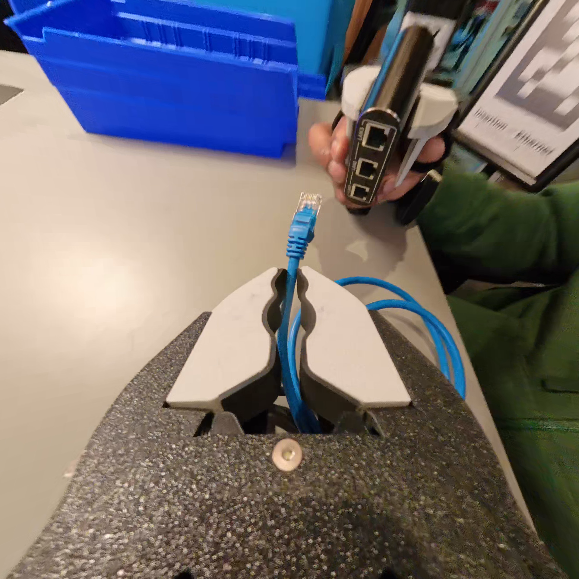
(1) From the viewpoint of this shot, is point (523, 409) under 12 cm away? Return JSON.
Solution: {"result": false}
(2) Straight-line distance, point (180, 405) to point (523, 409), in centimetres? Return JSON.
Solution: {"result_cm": 34.3}
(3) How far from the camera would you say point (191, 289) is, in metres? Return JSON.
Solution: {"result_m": 0.220}
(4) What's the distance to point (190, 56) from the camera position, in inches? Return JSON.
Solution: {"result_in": 9.7}
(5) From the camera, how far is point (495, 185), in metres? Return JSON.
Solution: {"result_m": 0.310}
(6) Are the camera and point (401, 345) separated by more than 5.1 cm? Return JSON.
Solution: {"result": true}
